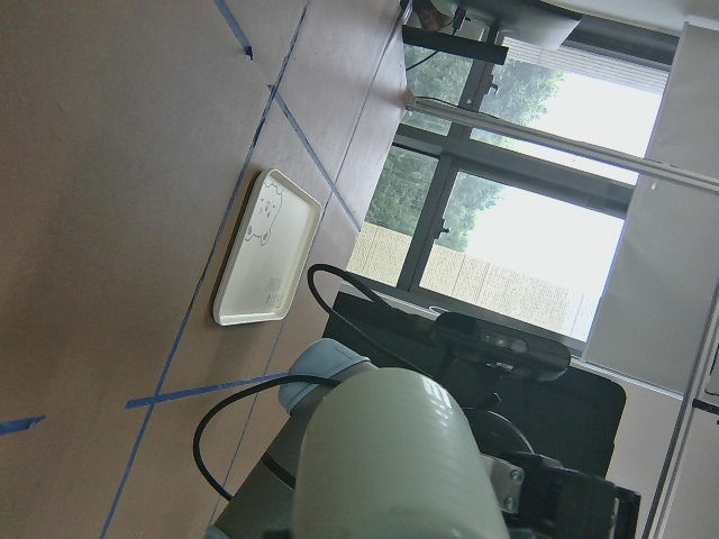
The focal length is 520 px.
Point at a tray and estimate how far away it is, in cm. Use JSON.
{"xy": [281, 219], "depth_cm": 81.4}
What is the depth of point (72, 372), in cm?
44.7
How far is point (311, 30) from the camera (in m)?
0.691
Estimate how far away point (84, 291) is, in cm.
42.9
